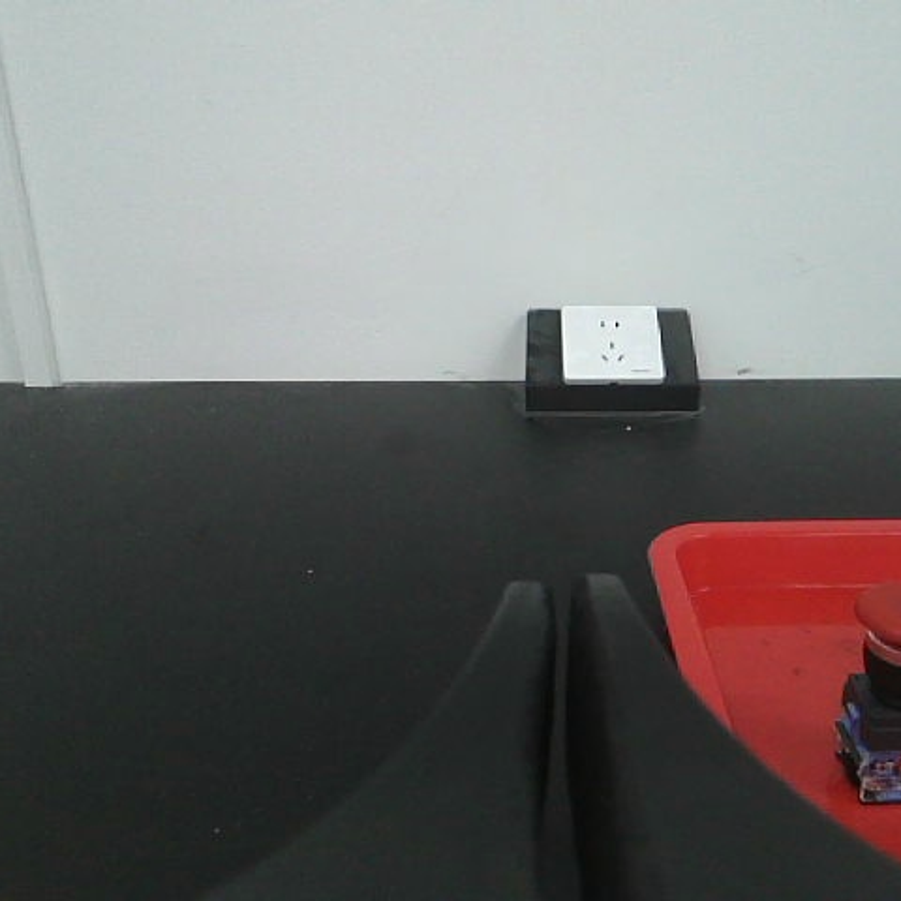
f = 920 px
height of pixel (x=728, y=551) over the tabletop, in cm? 2.4 cm.
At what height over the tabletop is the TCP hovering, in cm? 19.6 cm.
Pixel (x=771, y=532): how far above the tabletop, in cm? 3.3 cm.
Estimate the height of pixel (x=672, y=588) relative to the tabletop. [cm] 3.4 cm.
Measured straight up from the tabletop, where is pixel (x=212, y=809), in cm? 0.0 cm.
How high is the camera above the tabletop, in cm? 26.4 cm.
